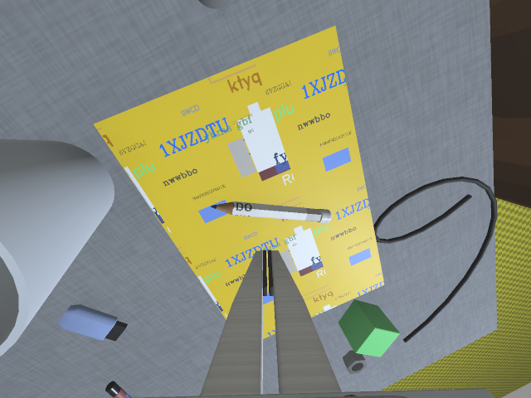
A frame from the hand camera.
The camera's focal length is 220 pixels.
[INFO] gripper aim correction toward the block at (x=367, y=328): right 4 inches, then down 5 inches
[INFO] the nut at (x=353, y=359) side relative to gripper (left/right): right
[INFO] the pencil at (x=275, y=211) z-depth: 6 inches
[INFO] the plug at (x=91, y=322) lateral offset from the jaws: left 6 inches
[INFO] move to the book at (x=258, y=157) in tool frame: left 0 inches, then up 2 inches, then forward 2 inches
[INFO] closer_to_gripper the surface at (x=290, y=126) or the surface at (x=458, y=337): the surface at (x=290, y=126)
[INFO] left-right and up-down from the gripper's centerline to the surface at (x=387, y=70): right 4 inches, then up 4 inches
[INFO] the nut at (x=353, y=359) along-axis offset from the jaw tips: 3 inches
